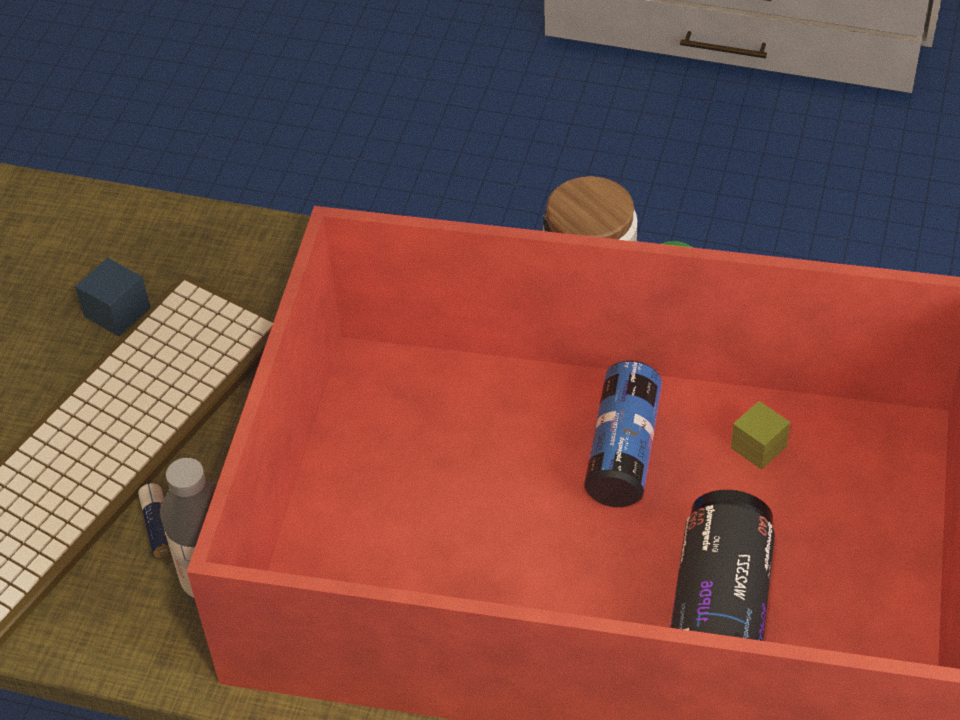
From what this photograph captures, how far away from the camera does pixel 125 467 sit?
5.530ft

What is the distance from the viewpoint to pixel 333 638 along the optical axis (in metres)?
1.460

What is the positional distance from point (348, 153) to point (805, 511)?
1.847m

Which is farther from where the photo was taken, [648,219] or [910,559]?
[648,219]

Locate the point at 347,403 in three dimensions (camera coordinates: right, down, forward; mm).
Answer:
(-125, 41, 1741)

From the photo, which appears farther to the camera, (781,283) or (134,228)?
(134,228)

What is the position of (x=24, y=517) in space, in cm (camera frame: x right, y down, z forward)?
(-40.7, 14.1, 165.4)

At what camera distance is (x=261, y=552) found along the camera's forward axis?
159.4cm

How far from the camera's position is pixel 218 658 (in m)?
1.521

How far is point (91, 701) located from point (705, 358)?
2.065ft

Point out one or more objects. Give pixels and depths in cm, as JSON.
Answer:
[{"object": "can", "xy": [623, 434], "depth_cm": 163.7}, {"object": "jar", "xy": [725, 566], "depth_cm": 151.6}]

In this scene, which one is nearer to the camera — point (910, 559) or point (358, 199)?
point (910, 559)

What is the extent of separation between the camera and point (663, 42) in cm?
343.3

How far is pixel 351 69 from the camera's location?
137.13 inches

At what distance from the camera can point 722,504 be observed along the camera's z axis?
1558 mm

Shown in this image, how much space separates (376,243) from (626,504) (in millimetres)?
326

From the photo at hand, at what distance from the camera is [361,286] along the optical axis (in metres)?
1.731

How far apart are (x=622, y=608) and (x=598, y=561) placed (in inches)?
2.05
